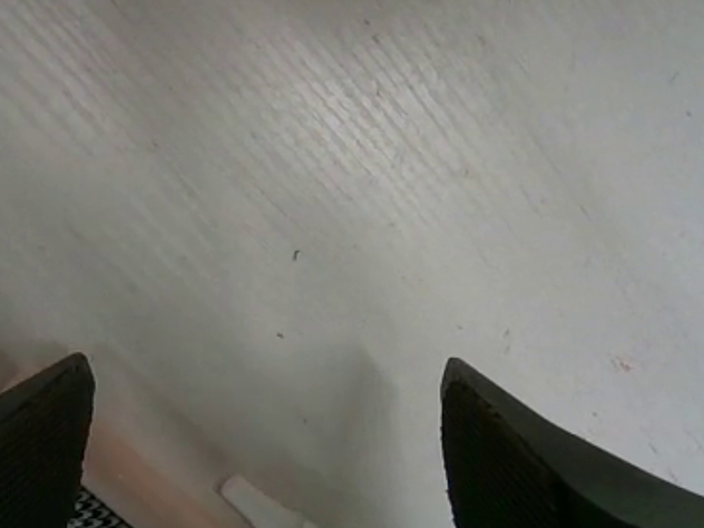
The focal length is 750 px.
What depth would a depth sensor at the camera report for the spot at x=655, y=462? Give it in millimetres. -> 198 mm
Estimate depth: the spot at x=605, y=525. Give it in millimetres. -> 73 mm
Estimate depth: the spot at x=270, y=469. Give it in millimetres. -> 172 mm
What's the camera's distance to the spot at x=41, y=194? Give it in millimetres. -> 153 mm
